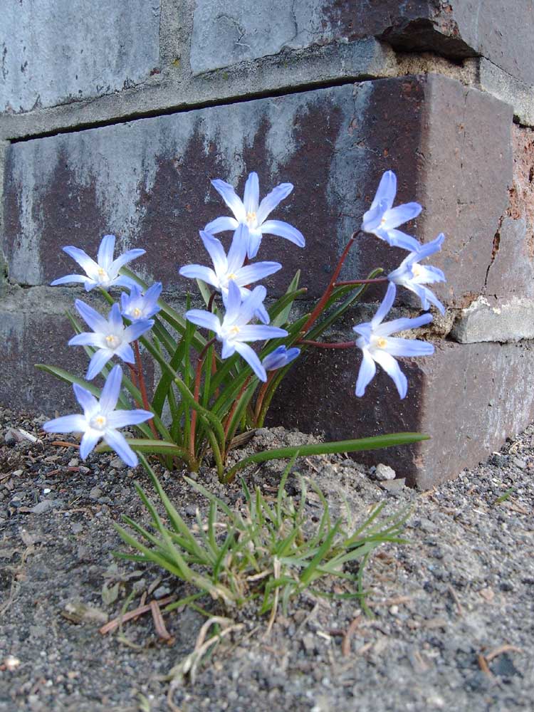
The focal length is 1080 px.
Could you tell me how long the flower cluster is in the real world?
5.7 inches
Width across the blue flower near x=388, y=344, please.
1.5 inches
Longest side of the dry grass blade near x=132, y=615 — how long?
1.0 inches
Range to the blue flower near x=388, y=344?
13.8 inches
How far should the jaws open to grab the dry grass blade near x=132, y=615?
0.1 inches
